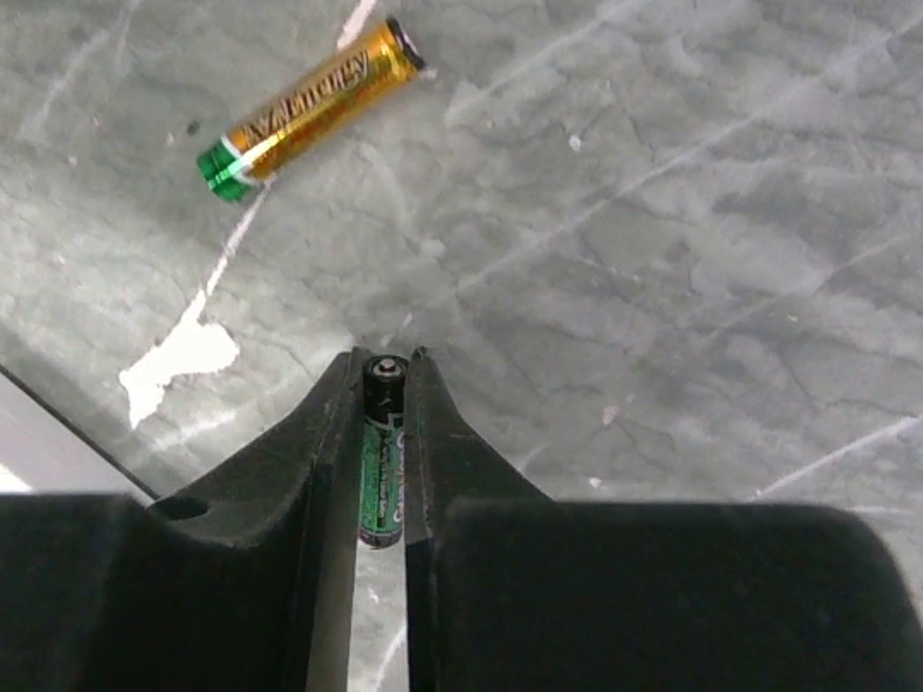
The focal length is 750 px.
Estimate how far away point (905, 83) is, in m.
0.125
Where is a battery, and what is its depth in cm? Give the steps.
Position in the image: (377, 62)
Endpoints: (207, 182), (409, 41)
Span in pixels = sqrt((409 - 207)**2 + (182 - 41)**2) = 246 px
Real span ~ 4.2 cm
Depth = focal length * real span / span in pixels = 750 * 4.2 / 246 = 12.8 cm
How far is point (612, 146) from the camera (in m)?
0.132
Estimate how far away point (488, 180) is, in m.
0.136
